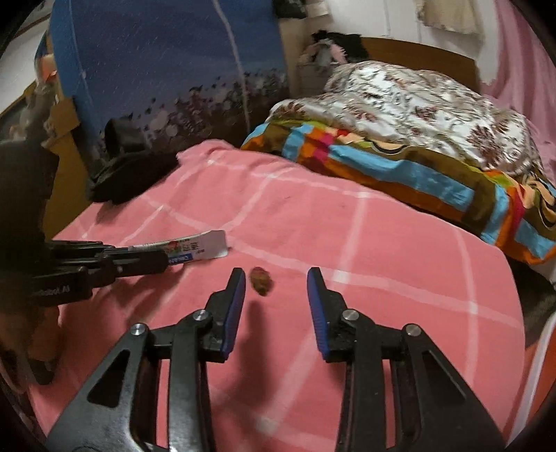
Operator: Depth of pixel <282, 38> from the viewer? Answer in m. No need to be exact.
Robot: Approximately 1.37 metres.
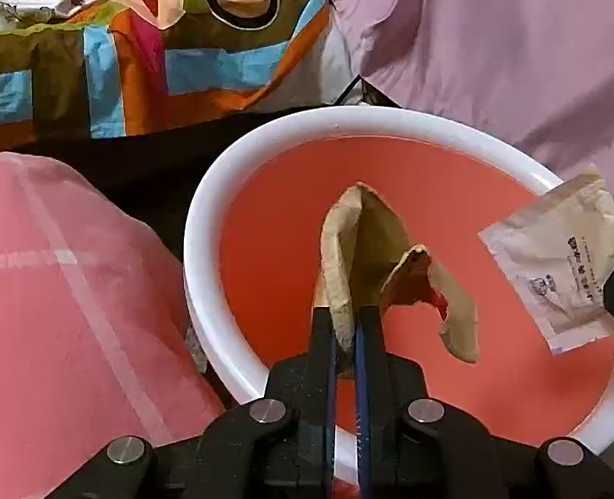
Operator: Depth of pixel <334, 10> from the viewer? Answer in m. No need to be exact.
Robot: Approximately 0.61 metres.
